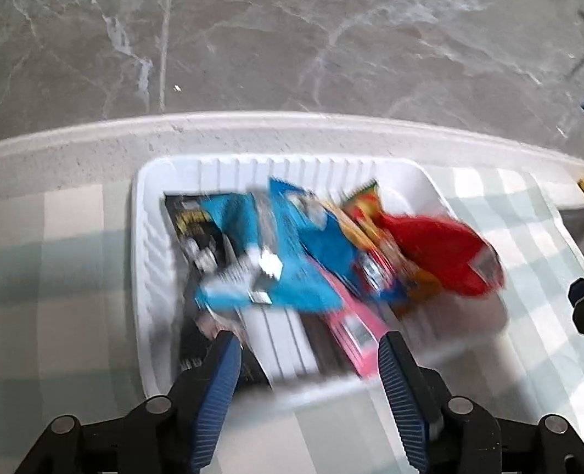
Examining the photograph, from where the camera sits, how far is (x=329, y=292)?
0.601ft

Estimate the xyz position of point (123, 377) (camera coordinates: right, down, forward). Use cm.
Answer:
(-10.5, 8.4, 17.7)

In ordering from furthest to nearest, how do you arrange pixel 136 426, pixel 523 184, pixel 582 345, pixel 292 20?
1. pixel 523 184
2. pixel 582 345
3. pixel 292 20
4. pixel 136 426

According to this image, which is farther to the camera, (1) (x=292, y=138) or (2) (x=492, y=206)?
(2) (x=492, y=206)

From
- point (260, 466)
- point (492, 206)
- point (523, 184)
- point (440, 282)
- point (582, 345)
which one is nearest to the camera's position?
point (260, 466)

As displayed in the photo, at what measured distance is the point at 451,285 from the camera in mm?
231

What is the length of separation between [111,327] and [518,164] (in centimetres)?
56.1

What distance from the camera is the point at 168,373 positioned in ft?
0.545

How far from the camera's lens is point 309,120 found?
0.289 meters

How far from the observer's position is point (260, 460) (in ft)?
0.545

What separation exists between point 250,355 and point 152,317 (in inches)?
2.39

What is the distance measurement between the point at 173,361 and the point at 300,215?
123 millimetres

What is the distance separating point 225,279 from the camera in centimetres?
16.6

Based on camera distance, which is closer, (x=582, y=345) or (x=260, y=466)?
(x=260, y=466)

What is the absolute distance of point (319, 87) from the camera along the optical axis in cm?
27.1

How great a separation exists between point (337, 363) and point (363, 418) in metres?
0.042

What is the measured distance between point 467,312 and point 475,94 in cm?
24.3

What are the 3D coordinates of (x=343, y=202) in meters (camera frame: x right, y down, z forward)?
(0.047, -0.032, 0.305)

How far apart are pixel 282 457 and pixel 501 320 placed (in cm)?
20.1

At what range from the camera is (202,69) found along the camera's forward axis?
22.5 centimetres

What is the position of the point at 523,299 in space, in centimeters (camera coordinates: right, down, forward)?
(24.7, 6.3, 29.8)

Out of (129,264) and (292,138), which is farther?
(292,138)

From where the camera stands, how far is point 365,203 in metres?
0.280
